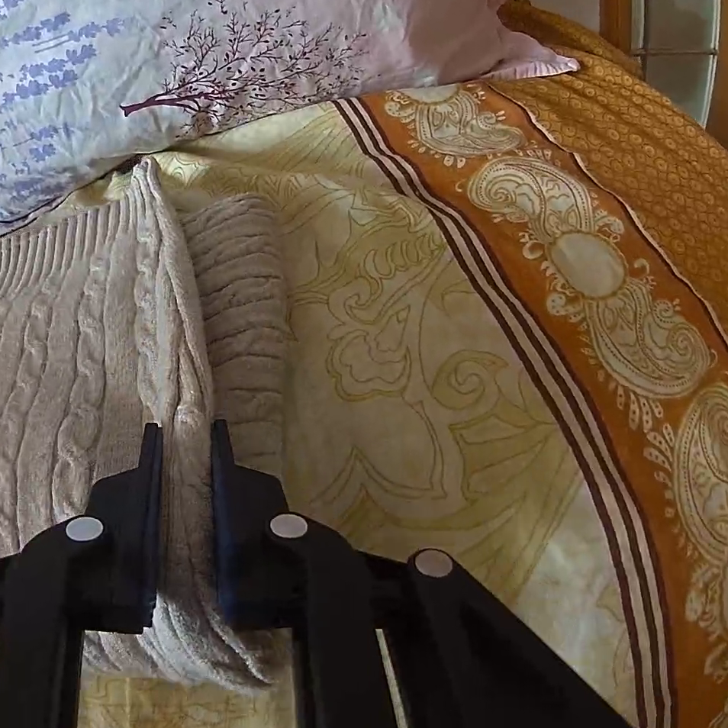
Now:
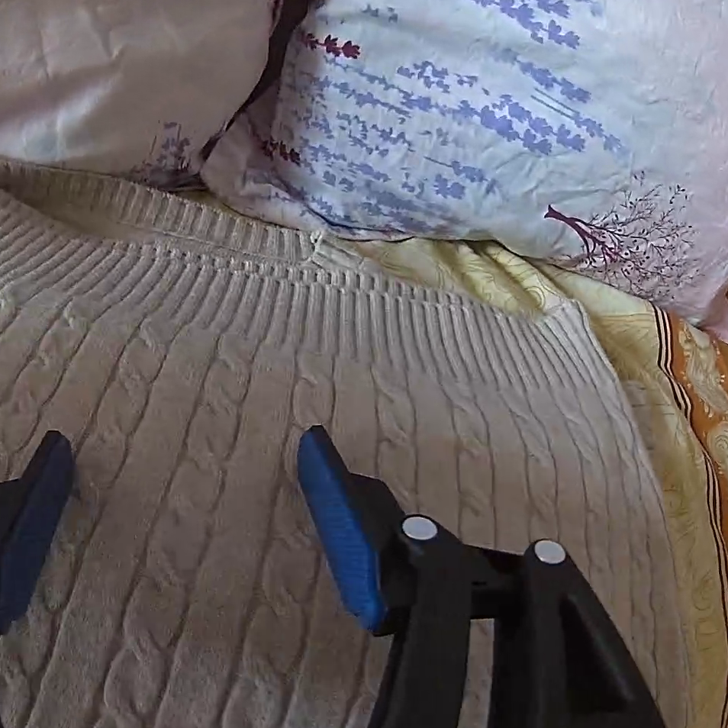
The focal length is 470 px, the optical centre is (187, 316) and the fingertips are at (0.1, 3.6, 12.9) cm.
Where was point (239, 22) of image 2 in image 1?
out of view
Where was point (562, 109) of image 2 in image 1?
[59, 40]
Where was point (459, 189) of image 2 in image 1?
[49, 148]
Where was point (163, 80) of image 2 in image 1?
out of view
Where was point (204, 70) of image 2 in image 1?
out of view
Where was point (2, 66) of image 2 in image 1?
out of view
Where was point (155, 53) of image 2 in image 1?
out of view
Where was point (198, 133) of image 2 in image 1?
out of view
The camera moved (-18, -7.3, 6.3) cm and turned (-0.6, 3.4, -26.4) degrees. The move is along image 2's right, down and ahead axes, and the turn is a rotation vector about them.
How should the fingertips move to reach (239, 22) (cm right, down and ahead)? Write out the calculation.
In image 1: out of view, so can't triangulate
Estimated depth ≈ 18.3 cm
Right of the camera ≈ 2.4 cm
Down from the camera ≈ -13.4 cm
From the fingertips = (right, down, depth) − fingertips = (2.4, -13.4, 18.3) − (0.1, 3.6, 12.9) = (2.3, -17.0, 5.4) cm
Between the fingers? no
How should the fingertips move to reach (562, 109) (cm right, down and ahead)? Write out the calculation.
In image 1: (59, 40)
Lens distortion: too large to triangulate
Estimated depth ≈ 14.7 cm
Right of the camera ≈ 17.2 cm
Down from the camera ≈ -9.5 cm
From the fingertips = (right, down, depth) − fingertips = (17.2, -9.5, 14.7) − (0.1, 3.6, 12.9) = (17.1, -13.1, 1.8) cm
Between the fingers? no
